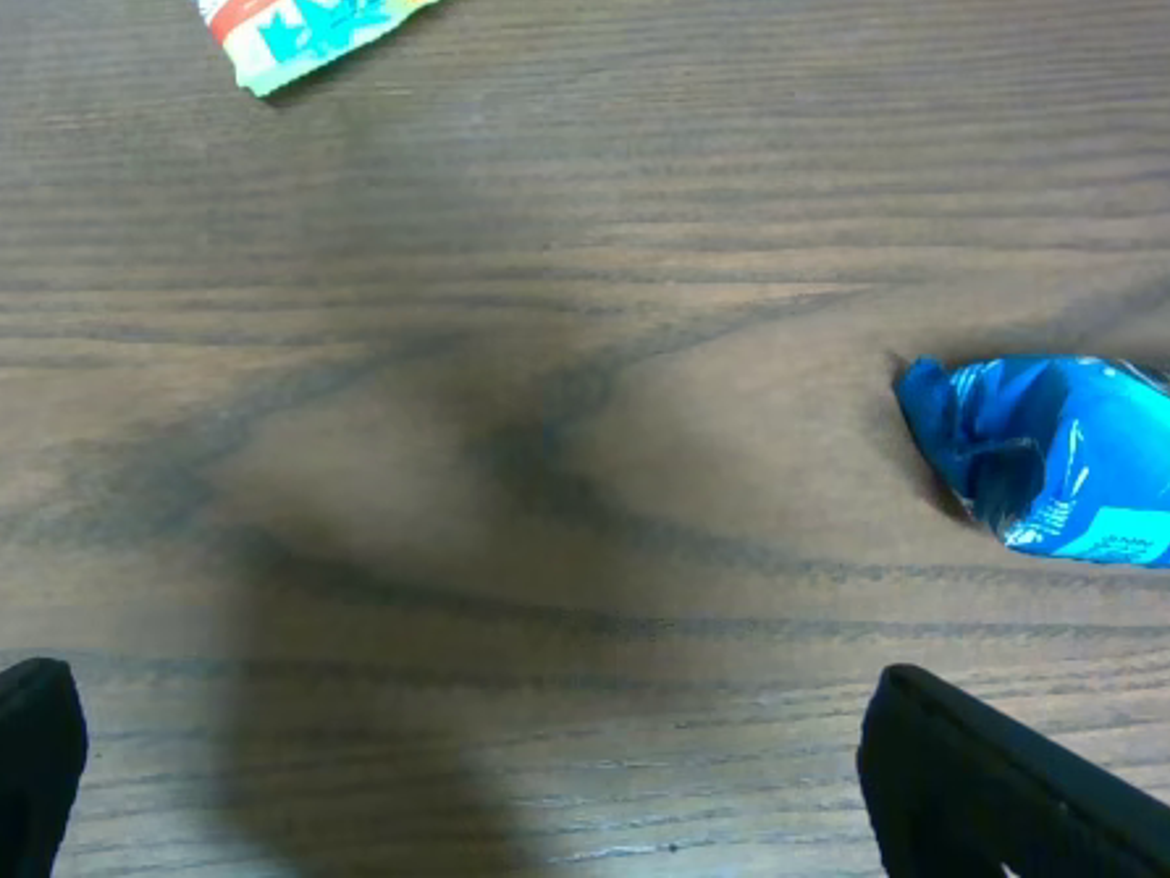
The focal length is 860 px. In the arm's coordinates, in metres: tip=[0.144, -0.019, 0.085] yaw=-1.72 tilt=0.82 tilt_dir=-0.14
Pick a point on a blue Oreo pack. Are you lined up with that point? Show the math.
Blue Oreo pack: pixel (1121, 462)
Spot straight below the gripper: (461, 718)
Gap right in the image ≈ 0.128 m
Gap up in the image ≈ 0.047 m
Image right, in the arm's axes = (cos(yaw), sin(yaw)) = (cos(-1.72), sin(-1.72)) = (-0.149, -0.989)
Image up, in the arm's axes = (-sin(yaw), cos(yaw)) = (0.989, -0.149)
Move = gap right * image right + gap up * image up = 0.128 * (-0.149, -0.989) + 0.047 * (0.989, -0.149) = (0.027, -0.134) m
Target = tip + move = (0.144, -0.019) + (0.027, -0.134) = (0.171, -0.153) m
Length of the move = sqrt(0.027^2 + (-0.134)^2) = 0.137 m
Lined up (within 0.02 m)? 0.137 >= 0.02, so no
